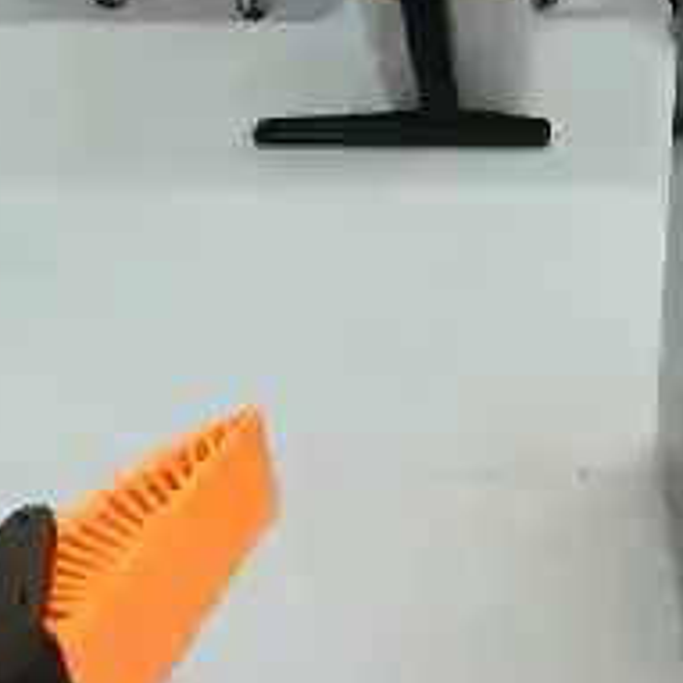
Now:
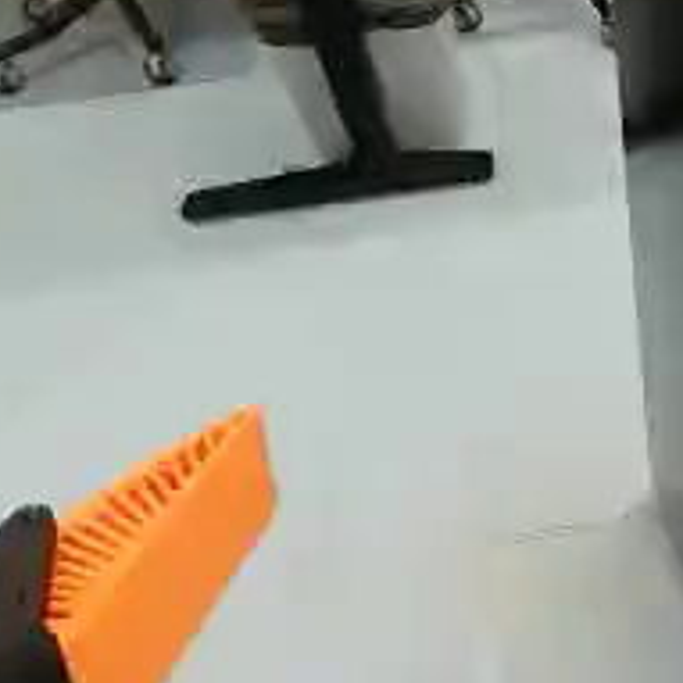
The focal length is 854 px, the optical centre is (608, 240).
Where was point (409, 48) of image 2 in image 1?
[487, 12]
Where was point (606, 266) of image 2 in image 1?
[642, 241]
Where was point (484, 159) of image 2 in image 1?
[543, 126]
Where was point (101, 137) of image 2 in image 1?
[189, 58]
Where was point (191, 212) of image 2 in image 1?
[262, 139]
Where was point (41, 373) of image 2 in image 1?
[106, 262]
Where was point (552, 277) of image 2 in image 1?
[589, 243]
